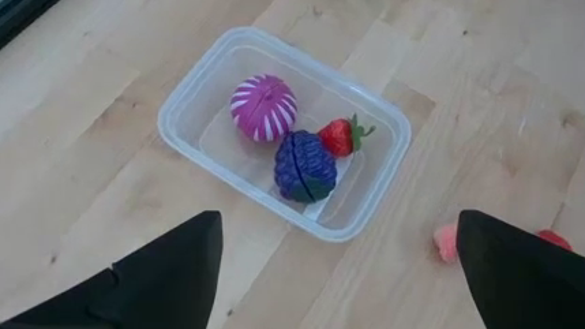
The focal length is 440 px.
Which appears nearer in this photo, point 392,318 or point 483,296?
point 483,296

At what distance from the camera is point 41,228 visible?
0.344 m

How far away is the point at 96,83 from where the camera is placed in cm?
39.0

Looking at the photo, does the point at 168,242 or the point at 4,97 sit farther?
the point at 4,97

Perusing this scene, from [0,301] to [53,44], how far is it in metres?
0.221

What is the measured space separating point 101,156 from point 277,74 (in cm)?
16.2

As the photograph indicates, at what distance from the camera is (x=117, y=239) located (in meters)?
0.346

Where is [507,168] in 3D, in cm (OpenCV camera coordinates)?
(19.7, 0.4, 39.6)

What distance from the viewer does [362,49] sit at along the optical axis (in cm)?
42.8

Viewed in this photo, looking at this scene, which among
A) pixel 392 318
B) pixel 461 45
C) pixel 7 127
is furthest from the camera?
pixel 461 45

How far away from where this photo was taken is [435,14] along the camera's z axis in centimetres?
45.2

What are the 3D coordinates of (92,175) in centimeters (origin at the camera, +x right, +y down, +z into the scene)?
(-16.3, 0.9, 36.2)

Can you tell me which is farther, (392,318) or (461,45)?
(461,45)

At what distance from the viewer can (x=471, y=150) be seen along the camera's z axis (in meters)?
0.399

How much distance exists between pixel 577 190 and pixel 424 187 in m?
0.146

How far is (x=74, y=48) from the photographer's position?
0.400 metres

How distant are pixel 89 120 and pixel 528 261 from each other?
37.3cm

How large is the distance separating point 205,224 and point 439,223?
31.4 centimetres

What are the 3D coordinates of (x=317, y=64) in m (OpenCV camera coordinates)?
(0.020, -0.080, 0.354)

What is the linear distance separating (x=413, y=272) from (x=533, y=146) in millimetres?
173

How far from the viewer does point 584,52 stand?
0.453 metres

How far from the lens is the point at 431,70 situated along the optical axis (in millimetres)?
427

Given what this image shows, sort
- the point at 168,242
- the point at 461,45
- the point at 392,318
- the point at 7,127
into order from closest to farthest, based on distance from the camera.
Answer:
1. the point at 168,242
2. the point at 392,318
3. the point at 7,127
4. the point at 461,45
